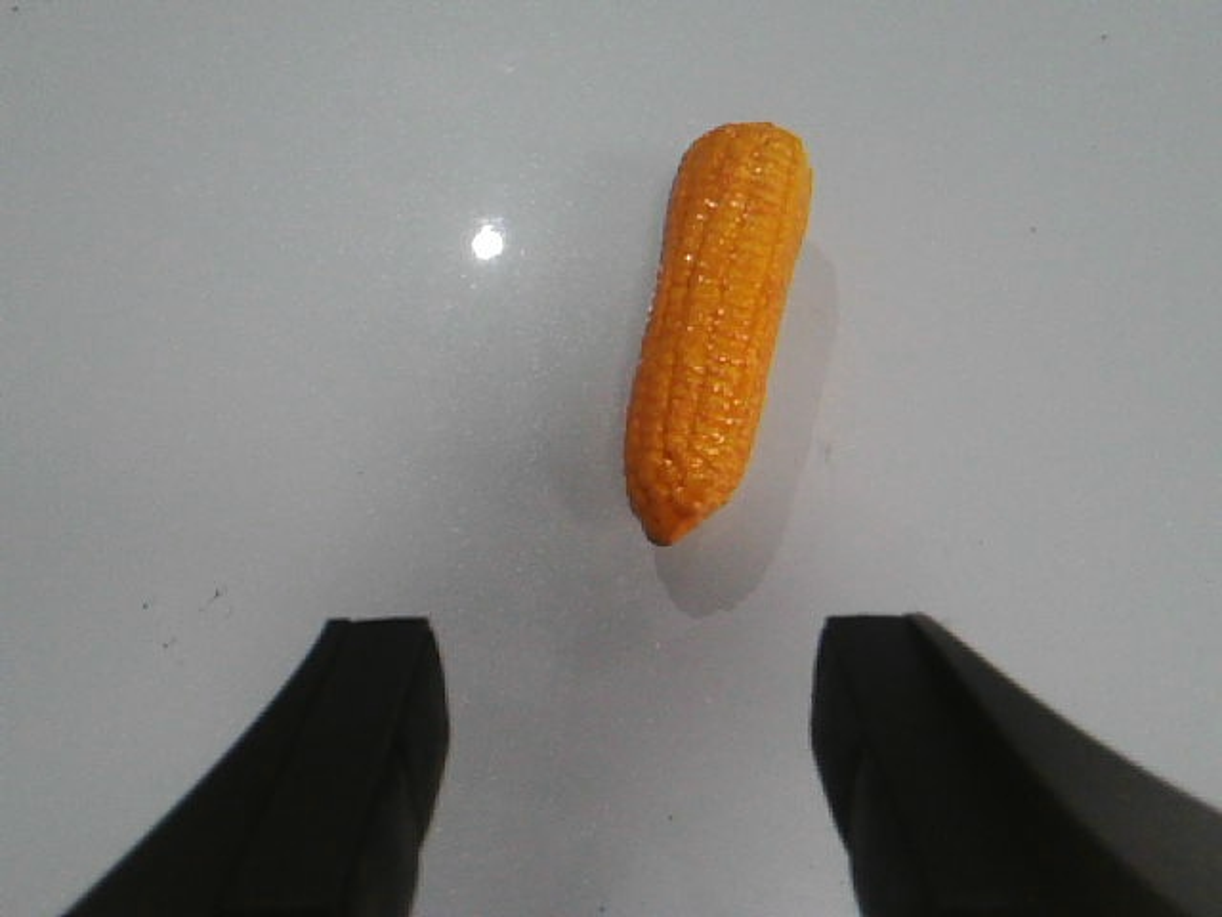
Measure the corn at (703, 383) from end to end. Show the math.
Real size ~ 13.0 cm
Opposite edges: (672, 542), (754, 124)
Size in the image = sqrt((754 - 672)**2 + (542 - 124)**2) = 426 px
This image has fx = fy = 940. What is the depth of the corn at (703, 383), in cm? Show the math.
Distance = focal length * real size / size in the image = 940 * 13.0 / 426 = 28.7 cm
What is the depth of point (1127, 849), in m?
0.07
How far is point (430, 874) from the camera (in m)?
0.27
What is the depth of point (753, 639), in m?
0.28
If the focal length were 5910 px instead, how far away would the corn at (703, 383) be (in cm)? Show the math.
Distance = focal length * real size / size in the image = 5910 * 13.0 / 426 = 180.4 cm
